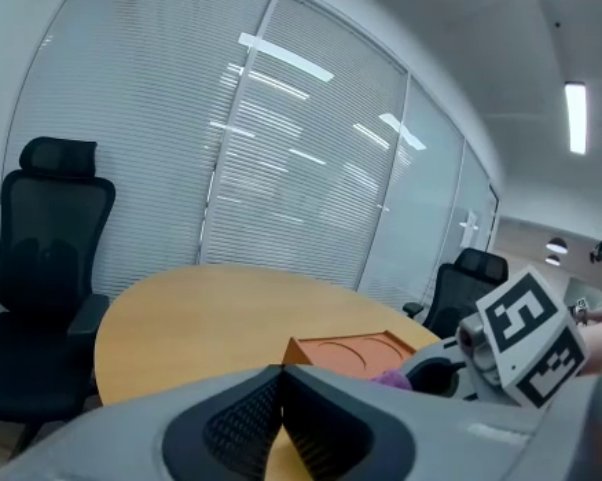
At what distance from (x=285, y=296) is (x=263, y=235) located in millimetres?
478

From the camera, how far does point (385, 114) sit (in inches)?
53.20

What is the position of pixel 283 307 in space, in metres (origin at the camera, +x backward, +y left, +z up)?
(-0.610, 0.052, -0.204)

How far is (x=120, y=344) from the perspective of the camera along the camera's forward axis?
0.250 metres

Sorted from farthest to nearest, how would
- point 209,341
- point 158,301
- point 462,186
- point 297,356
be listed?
point 462,186
point 158,301
point 209,341
point 297,356

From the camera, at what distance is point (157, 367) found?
0.240 meters

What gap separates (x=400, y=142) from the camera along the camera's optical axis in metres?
1.462

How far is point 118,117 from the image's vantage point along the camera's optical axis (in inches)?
26.70

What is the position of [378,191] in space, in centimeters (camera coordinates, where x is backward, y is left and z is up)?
(-144.1, -55.2, 35.3)

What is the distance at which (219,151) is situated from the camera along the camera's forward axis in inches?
36.60

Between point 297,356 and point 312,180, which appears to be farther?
point 312,180

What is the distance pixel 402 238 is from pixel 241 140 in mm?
1406

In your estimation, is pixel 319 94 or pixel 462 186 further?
pixel 462 186

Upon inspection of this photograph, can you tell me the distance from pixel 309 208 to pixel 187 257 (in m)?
0.723

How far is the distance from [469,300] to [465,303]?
0.033 meters

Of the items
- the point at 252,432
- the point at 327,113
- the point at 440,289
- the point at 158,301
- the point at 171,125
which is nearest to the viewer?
the point at 252,432

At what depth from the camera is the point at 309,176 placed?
3.840ft

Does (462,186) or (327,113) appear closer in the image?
(327,113)

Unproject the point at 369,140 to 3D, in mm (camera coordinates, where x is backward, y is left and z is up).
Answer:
(-1322, -458, 673)

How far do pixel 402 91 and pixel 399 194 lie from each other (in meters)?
0.828

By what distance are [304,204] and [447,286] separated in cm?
111.4

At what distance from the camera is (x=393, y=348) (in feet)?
1.200

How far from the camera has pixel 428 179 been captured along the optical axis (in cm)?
170.9
